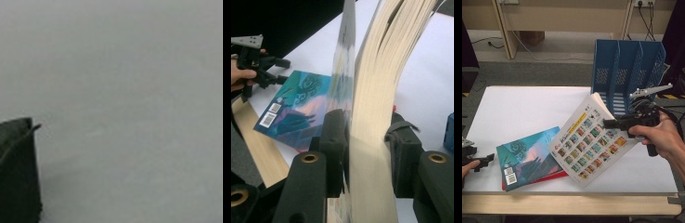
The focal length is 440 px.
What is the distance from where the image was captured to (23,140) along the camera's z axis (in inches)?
3.30

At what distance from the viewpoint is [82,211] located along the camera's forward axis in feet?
0.346

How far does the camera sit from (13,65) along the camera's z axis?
0.415ft

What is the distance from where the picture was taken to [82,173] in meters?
0.110

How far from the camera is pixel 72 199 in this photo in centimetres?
10.7

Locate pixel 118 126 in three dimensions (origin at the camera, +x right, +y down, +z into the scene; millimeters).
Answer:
(2, 4, 116)

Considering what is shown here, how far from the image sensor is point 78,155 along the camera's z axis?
113 millimetres

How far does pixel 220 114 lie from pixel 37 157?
4.8cm

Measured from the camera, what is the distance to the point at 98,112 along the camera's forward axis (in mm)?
118

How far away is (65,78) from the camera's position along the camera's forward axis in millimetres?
124

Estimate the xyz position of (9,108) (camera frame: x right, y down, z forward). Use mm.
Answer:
(-26, -1, 120)

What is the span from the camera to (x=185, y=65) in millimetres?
124

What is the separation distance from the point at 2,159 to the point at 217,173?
0.179ft

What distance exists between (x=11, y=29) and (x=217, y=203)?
0.077 meters

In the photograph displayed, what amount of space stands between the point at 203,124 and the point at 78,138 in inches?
1.29

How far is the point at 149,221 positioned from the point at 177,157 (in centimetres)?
1.8

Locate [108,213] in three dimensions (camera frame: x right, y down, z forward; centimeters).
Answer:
(0.0, 2.4, 10.5)
